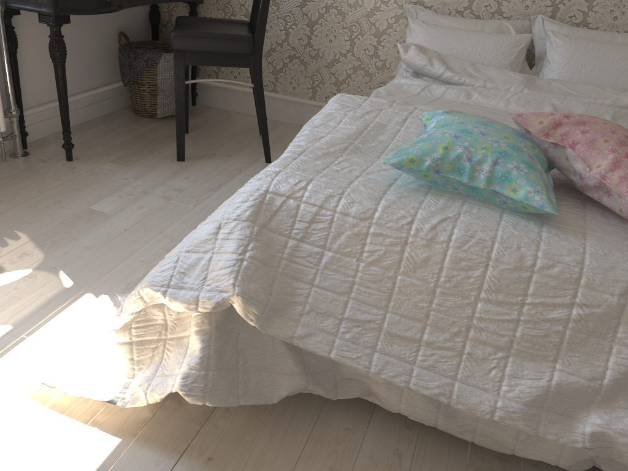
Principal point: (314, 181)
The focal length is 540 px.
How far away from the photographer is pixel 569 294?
100 centimetres

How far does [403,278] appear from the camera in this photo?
1099mm

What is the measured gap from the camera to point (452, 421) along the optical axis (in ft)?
3.72

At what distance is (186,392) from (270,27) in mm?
2271

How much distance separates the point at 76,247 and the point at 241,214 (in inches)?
34.6

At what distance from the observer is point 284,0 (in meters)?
2.88

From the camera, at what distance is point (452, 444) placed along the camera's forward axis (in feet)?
3.96

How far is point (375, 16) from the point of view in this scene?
2741 mm

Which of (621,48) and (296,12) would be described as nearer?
(621,48)

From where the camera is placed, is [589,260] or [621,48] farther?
[621,48]

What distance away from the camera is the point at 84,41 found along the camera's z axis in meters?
2.73

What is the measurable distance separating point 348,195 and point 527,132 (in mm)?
458

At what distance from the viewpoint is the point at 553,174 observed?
1394 millimetres

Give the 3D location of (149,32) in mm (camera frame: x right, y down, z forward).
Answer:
(-971, -881, 3203)

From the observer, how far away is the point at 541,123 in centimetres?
124

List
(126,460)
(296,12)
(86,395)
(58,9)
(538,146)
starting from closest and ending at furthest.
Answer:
1. (126,460)
2. (86,395)
3. (538,146)
4. (58,9)
5. (296,12)

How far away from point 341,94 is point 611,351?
107cm

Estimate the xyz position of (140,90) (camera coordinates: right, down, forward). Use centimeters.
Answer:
(-93, -49, 290)

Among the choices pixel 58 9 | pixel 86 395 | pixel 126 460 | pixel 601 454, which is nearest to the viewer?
pixel 601 454

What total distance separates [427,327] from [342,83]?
79.6 inches

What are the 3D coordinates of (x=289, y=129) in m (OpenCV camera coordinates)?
(-0.14, -0.29, 3.03)

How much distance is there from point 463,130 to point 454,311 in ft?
1.34

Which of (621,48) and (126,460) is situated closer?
(126,460)
